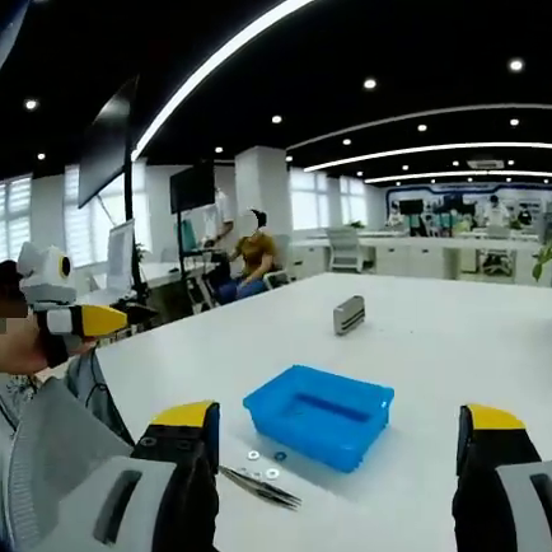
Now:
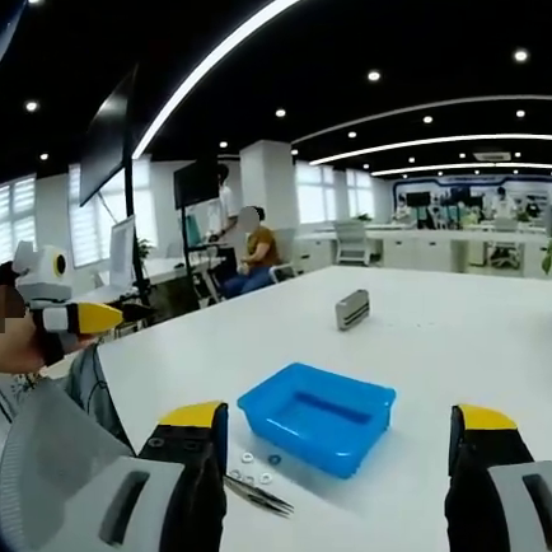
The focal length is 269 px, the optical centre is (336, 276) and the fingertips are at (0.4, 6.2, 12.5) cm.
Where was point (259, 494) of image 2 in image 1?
[267, 489]
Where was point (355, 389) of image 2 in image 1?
[355, 389]
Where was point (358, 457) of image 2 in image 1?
[359, 452]
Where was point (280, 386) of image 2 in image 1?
[283, 386]
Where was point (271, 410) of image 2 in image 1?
[275, 409]
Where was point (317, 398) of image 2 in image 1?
[319, 399]
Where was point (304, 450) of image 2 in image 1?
[308, 447]
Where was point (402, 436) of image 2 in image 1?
[401, 434]
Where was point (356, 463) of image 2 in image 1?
[359, 458]
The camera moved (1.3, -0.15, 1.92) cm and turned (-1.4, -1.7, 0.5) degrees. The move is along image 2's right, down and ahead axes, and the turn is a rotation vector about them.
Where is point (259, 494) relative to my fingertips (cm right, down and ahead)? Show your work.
Match in image 1: (267, 489)
Lens distortion: too large to triangulate
Estimated depth ≈ 20.4 cm
Right of the camera ≈ -8.1 cm
Down from the camera ≈ 22.8 cm
Offset = (right, down, depth) - fingertips = (-8.1, 22.8, 20.4) - (0.4, 6.2, 12.5) = (-8.5, 16.6, 7.9) cm
Would the fingertips close on that exact spot? no
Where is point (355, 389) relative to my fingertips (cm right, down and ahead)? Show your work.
Match in image 1: (355, 389)
Lens distortion: small
With the camera's turn undone = (355, 389) rotated by (1.4, 1.7, -0.5) degrees = (364, 381)
Parallax in x = 364 - 355 = 9 px, too small to triangulate
Estimated depth ≈ 32.8 cm
Right of the camera ≈ 2.4 cm
Down from the camera ≈ 14.8 cm
Offset = (right, down, depth) - fingertips = (2.4, 14.8, 32.8) - (0.4, 6.2, 12.5) = (2.0, 8.6, 20.3) cm
Would the fingertips close on that exact spot? no
